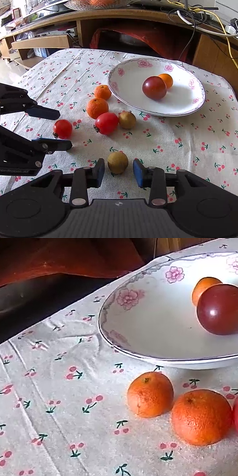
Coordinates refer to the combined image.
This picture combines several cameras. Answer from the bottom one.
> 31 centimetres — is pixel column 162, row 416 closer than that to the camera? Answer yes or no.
Yes
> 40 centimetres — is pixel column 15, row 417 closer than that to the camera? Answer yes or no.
Yes
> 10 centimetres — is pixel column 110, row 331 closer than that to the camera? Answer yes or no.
No
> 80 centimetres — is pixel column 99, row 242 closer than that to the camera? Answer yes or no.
Yes
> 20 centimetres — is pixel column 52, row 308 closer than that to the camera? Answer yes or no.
No
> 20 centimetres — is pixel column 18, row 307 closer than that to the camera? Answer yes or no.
No
